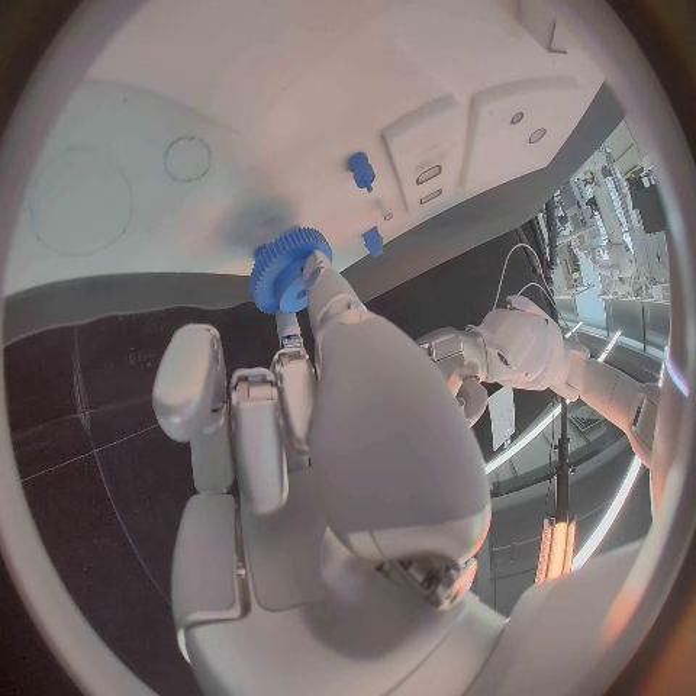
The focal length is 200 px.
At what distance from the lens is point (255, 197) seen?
0.345 ft

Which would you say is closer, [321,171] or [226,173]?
[226,173]

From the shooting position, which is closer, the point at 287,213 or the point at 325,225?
the point at 287,213

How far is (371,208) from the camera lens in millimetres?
170

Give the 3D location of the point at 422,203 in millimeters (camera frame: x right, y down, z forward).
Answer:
(85, -121, 174)

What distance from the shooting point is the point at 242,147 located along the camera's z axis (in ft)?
0.228

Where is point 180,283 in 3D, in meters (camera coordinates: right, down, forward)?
(-0.148, -0.048, 0.141)

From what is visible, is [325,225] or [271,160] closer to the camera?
[271,160]

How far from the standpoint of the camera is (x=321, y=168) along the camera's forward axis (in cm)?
10.5

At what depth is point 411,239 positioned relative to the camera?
0.945ft

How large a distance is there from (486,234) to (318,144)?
52.2 cm

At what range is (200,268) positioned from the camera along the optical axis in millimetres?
141

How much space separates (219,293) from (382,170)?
197mm

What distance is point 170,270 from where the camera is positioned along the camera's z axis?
4.63 inches

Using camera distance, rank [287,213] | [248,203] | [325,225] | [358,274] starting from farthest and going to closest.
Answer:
[358,274] → [325,225] → [287,213] → [248,203]

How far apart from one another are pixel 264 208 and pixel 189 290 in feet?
0.370

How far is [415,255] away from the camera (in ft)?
1.259

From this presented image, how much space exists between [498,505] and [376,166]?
3.516m

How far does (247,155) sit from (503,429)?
1465 millimetres

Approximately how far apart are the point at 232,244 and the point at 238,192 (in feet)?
0.162

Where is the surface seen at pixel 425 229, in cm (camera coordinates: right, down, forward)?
(13.0, -14.6, 26.5)

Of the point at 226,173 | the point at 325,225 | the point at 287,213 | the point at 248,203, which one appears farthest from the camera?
the point at 325,225

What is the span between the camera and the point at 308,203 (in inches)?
5.25
